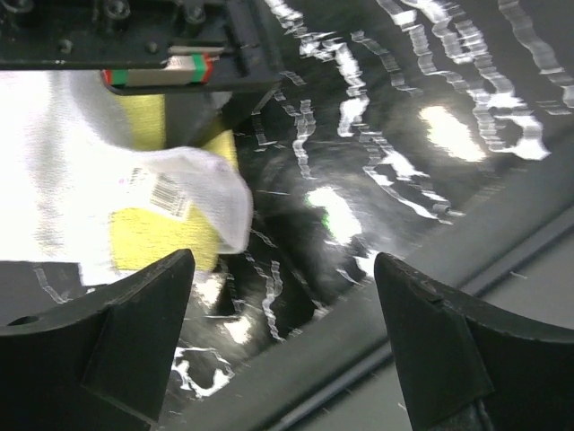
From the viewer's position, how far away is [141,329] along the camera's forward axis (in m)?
0.099

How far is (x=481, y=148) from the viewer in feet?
0.613

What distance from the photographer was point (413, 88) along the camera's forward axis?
0.188 metres

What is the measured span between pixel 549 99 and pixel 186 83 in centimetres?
19.0

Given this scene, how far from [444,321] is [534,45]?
181 mm

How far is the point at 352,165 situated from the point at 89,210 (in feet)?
0.472

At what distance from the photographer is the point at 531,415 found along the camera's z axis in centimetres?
6.1

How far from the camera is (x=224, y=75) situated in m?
0.115

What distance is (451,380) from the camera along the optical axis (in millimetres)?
85

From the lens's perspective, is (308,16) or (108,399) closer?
(108,399)

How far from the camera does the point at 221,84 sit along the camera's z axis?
0.114 meters

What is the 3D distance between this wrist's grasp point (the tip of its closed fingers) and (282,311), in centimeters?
5.0

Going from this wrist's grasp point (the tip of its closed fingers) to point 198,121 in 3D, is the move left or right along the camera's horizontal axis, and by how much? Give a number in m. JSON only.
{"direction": "left", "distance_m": 0.033}

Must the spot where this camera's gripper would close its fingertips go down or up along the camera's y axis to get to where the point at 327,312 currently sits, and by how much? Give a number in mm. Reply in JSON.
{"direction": "down", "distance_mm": 32}

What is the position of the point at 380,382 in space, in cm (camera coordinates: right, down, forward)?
(4.9, 8.7, 18.5)

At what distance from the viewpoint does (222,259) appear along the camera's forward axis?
190 mm

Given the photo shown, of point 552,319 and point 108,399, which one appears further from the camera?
point 552,319

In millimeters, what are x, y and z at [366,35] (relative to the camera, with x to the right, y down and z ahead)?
(43, -100, 190)

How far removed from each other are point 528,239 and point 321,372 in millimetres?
133

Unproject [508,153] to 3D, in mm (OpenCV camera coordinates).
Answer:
(119, -35, 186)

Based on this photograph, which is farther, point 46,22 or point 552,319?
point 552,319

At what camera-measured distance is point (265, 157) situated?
19.0 centimetres

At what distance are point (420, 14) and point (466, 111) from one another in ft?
0.193

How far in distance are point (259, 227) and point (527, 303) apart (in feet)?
0.485

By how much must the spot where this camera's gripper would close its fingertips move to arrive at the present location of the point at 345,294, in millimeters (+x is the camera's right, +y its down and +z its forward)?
(33, 21, 39)
